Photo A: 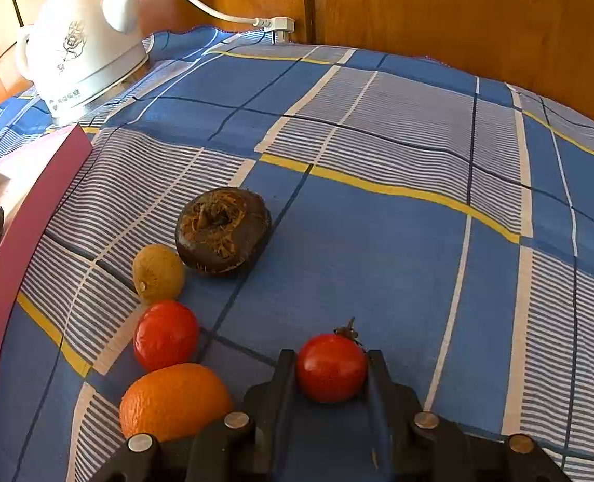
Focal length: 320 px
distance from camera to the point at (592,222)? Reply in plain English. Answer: Maybe 149 millimetres.
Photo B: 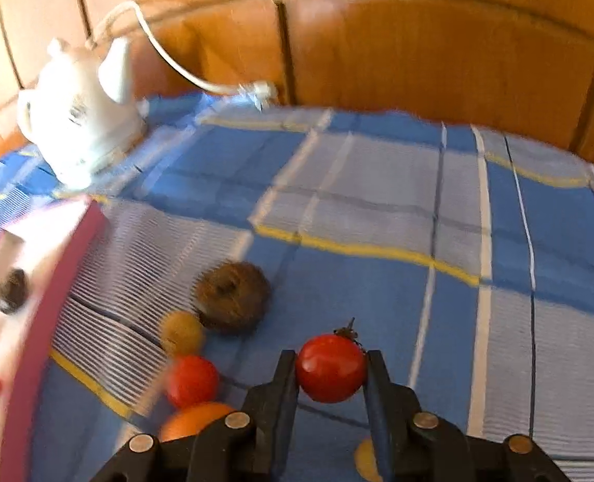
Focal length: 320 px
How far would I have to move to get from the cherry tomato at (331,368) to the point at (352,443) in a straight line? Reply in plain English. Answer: About 64 millimetres, straight-line.
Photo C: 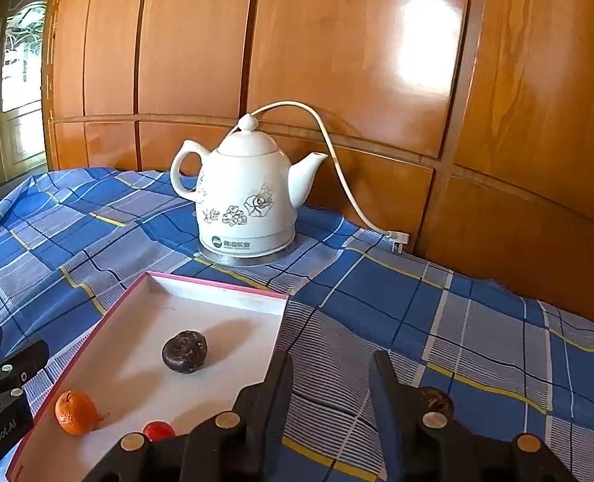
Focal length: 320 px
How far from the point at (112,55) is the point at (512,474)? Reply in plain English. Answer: Straight line: 1093 millimetres.
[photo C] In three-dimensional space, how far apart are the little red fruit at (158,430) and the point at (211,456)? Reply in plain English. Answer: Close to 187 millimetres.
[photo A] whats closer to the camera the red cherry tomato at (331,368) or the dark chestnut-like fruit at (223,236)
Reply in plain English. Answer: Closer: the red cherry tomato
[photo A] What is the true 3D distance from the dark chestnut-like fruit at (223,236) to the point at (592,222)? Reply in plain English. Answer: Roughly 234 millimetres.
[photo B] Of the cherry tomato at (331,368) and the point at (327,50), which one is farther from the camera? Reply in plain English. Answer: The point at (327,50) is farther.
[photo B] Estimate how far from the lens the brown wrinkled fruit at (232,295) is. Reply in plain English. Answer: 174 millimetres or so.
